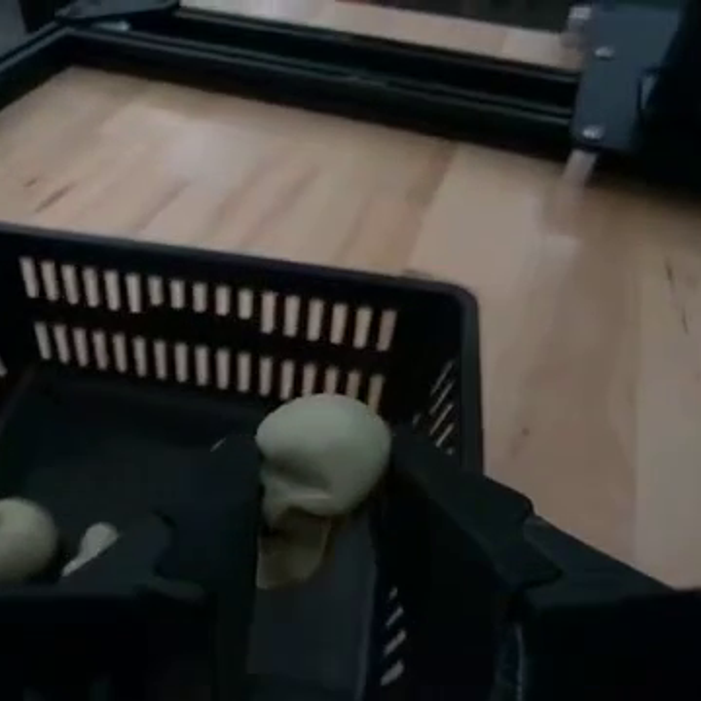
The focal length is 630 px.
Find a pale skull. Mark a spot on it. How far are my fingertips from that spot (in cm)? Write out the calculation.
Where the fingertips would meet: pixel (336, 467), depth ≈ 11.0 cm
Pale skull: pixel (322, 439), depth ≈ 9.7 cm
Ahead = object depth - fingertip depth = 9.7 - 11.0 = -1.3 cm
Right of the fingertips ≈ -0.3 cm
Down from the fingertips ≈ -0.6 cm
Distance = √(ahead² + right² + down²) = √((-1.3)² + (-0.3)² + (-0.6)²) = 1.5 cm
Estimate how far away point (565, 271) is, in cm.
25.9
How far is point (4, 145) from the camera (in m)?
0.335
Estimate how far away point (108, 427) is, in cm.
20.2
